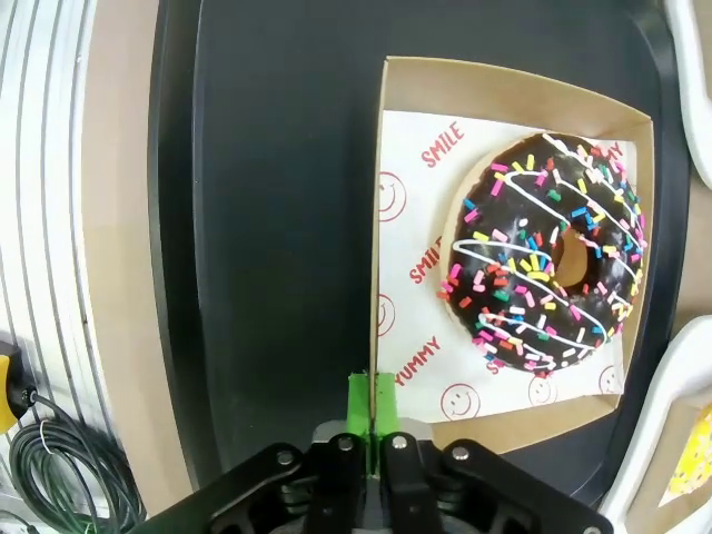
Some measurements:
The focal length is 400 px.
Query: Looking at this photo, is the tray at (267, 223) or pixel (40, 191) farther from where the picture was taken?
Result: pixel (40, 191)
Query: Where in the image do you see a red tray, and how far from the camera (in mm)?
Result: Not found
Query: Please estimate how far pixel (195, 278) lies from pixel (198, 178). In mm, please. Digits only.
Result: 40
